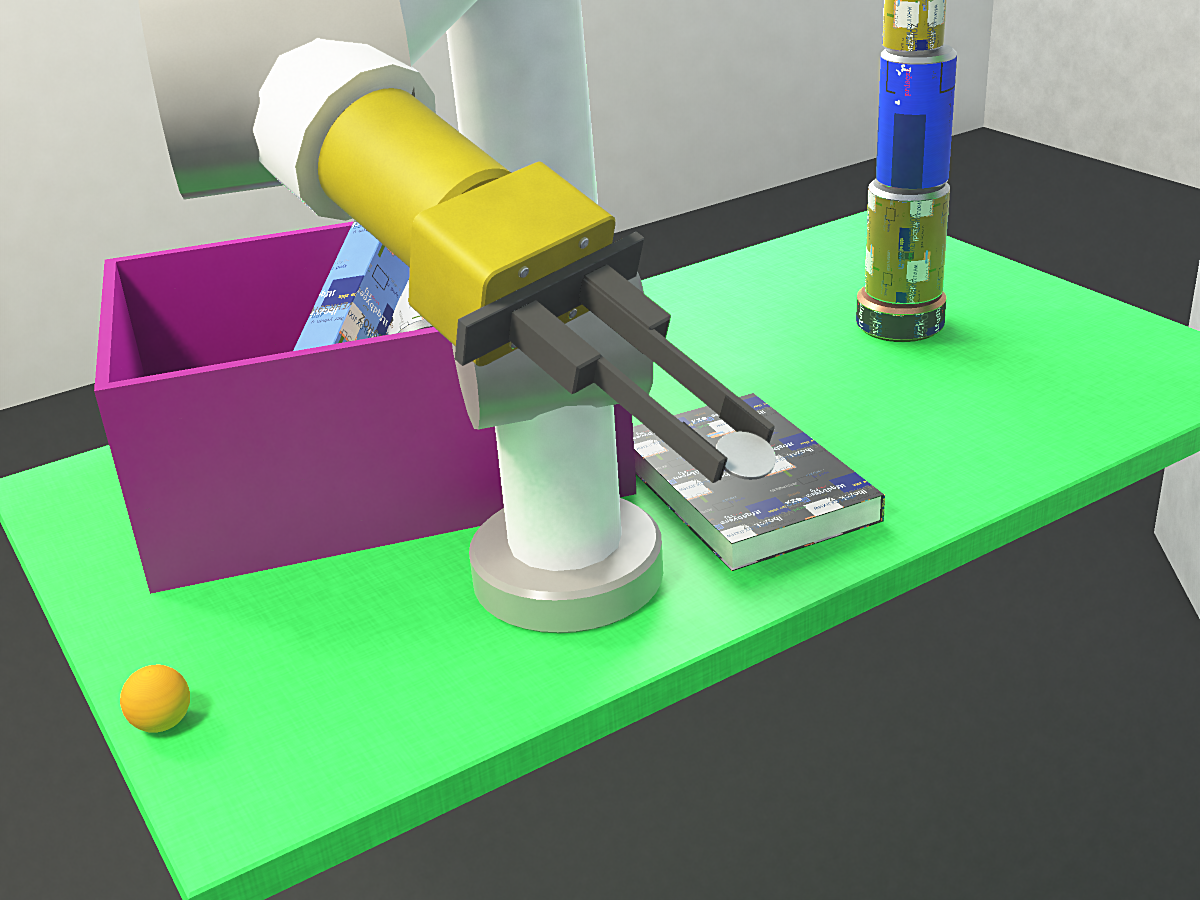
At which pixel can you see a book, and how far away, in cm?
(766, 506), 102.5 cm

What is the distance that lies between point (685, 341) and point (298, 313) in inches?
14.71

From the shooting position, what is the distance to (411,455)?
1.025 meters

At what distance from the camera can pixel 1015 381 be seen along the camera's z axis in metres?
1.226

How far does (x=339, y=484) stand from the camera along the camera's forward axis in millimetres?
1019

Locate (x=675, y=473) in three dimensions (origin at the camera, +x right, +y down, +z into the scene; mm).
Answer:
(59, 18, 1075)

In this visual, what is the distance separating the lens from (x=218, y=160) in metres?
0.635

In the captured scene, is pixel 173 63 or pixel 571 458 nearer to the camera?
pixel 173 63

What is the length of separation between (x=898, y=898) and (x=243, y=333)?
1170mm

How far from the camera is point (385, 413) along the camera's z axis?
1.003 meters

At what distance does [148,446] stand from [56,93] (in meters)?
2.394

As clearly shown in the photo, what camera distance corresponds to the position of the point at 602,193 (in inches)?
155.12

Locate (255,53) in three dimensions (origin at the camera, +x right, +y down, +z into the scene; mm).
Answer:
(-155, -178, 615)

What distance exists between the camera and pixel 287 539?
1029 mm

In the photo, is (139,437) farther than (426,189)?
Yes

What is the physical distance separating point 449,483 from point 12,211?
2.440 m

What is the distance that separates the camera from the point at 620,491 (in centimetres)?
109.3

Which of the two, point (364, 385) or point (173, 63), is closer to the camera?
point (173, 63)
